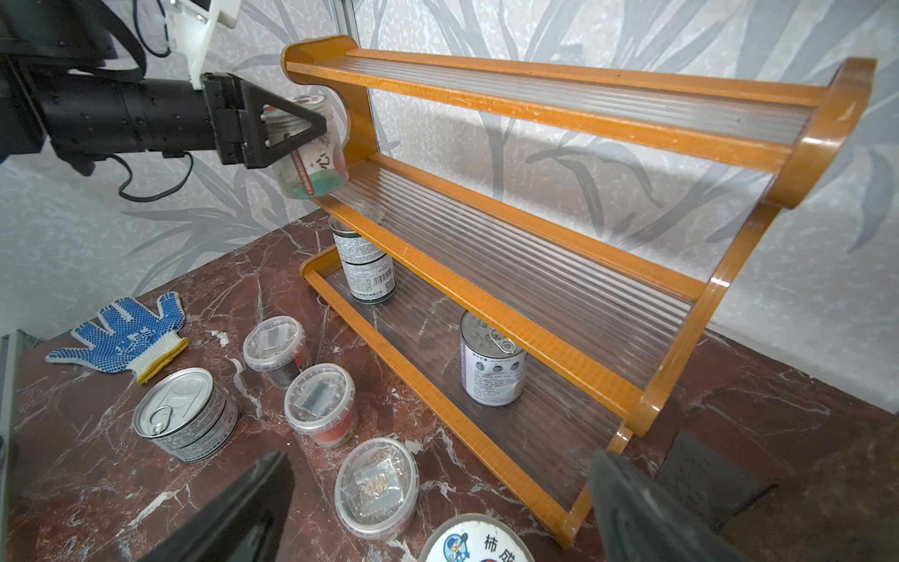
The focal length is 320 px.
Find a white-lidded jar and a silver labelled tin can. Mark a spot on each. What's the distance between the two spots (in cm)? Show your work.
White-lidded jar: pixel (376, 488), depth ~ 26.6 cm
Silver labelled tin can: pixel (185, 414), depth ~ 33.0 cm
Gap in the image plane ~ 21.5 cm
Depth gap = 33.0 - 26.6 = 6.4 cm
Total distance = sqrt(gap in the image plane**2 + depth gap**2) = sqrt(21.5**2 + 6.4**2) = 22.4 cm
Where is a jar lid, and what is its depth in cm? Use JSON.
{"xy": [273, 342], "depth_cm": 38.8}
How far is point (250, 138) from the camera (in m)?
0.289
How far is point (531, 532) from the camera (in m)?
0.285
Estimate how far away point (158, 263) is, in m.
0.625
